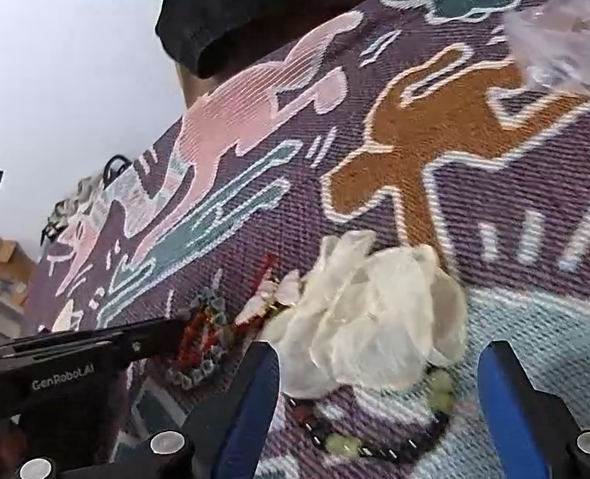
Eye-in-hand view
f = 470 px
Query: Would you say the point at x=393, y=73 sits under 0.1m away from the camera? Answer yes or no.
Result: No
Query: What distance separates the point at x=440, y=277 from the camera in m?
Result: Depth: 0.160m.
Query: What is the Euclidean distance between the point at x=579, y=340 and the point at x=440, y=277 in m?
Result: 0.055m or so.
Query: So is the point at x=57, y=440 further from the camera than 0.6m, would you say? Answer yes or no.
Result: No
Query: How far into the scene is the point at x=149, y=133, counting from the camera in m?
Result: Its depth is about 1.867m.
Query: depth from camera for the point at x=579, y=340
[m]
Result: Depth: 0.124m.
